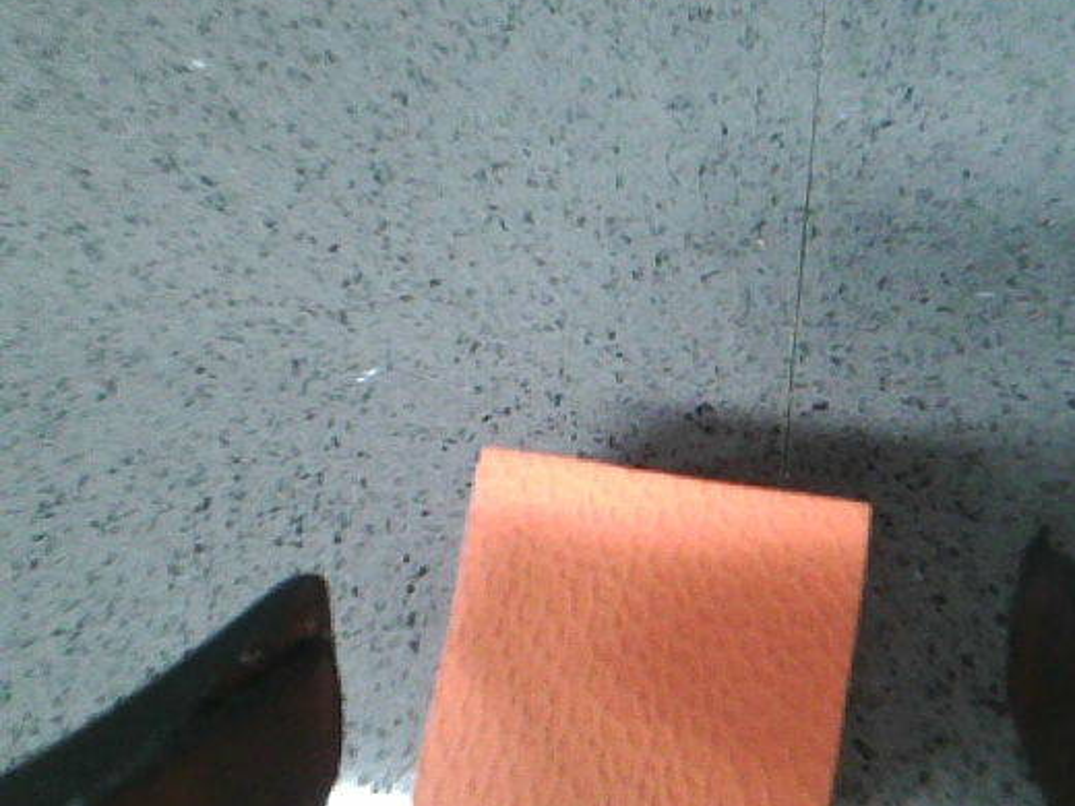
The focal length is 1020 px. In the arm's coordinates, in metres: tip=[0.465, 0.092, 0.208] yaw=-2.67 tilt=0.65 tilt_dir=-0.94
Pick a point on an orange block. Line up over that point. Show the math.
Orange block: at (641, 701)
Spot straight below the gripper: (708, 640)
Offset right in the image ~ -0.009 m
Offset up in the image ~ -0.008 m
Image right, in the arm's axes = (cos(yaw), sin(yaw)) = (cos(-2.67), sin(-2.67)) = (-0.891, -0.454)
Image up, in the arm's axes = (-sin(yaw), cos(yaw)) = (0.454, -0.891)
Move = offset right * image right + offset up * image up = -0.009 * (-0.891, -0.454) + (-0.008) * (0.454, -0.891) = (0.004, 0.011) m
Target = tip + move = (0.465, 0.092) + (0.004, 0.011) = (0.469, 0.103) m
Distance to move = sqrt(0.004**2 + 0.011**2) = 0.012 m
Lined up before the move (within 0.02 m)? 0.012 < 0.02, so yes
